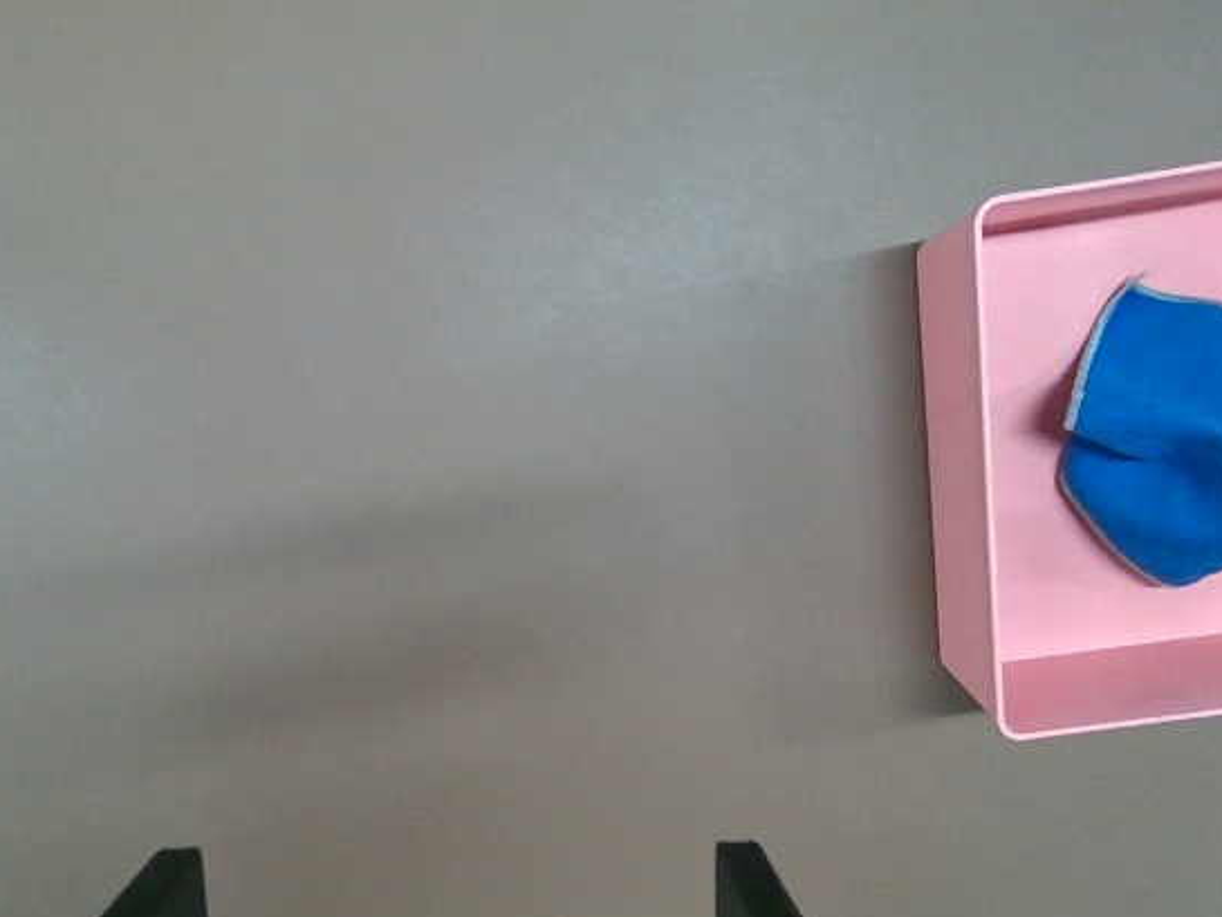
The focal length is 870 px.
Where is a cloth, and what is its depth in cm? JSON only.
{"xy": [1158, 458], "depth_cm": 54.4}
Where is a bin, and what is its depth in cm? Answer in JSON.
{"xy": [958, 474], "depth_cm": 55.0}
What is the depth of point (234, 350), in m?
0.598
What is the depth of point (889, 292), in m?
0.578
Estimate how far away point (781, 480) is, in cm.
60.5
